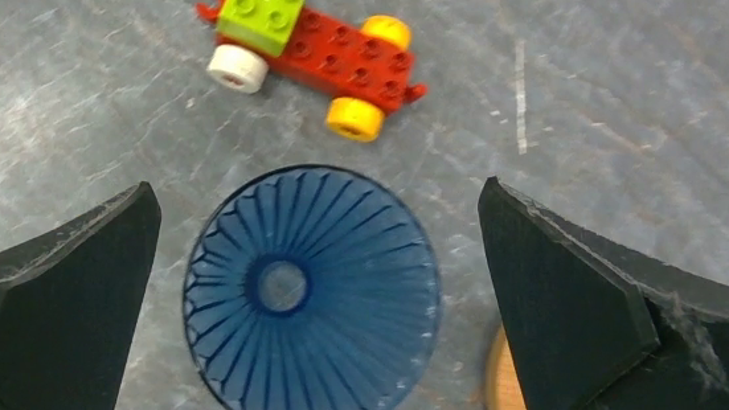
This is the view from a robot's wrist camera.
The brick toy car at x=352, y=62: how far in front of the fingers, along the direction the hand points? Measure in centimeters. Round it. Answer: 12 centimeters forward.
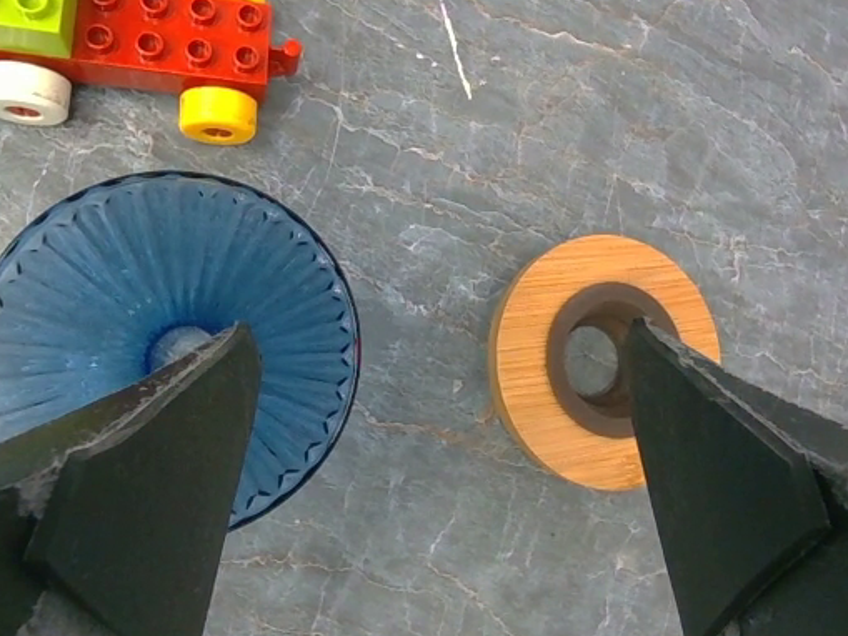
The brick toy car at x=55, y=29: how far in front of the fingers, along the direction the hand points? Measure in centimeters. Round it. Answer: 11 centimeters forward.
